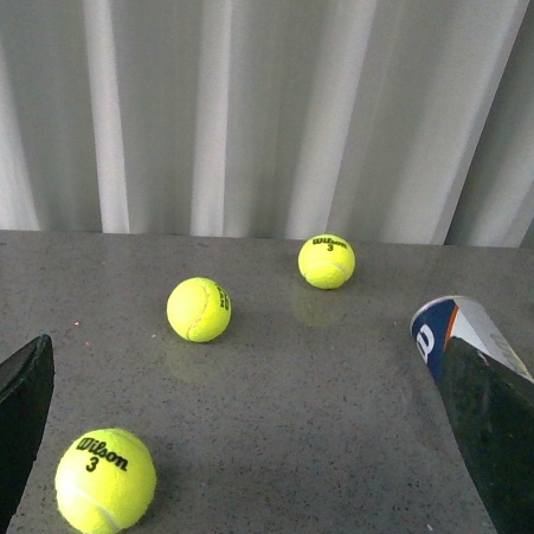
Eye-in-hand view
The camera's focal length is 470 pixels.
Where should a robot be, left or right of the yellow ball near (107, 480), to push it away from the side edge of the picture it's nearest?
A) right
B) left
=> B) left
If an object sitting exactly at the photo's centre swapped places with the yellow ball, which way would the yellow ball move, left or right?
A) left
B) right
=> B) right
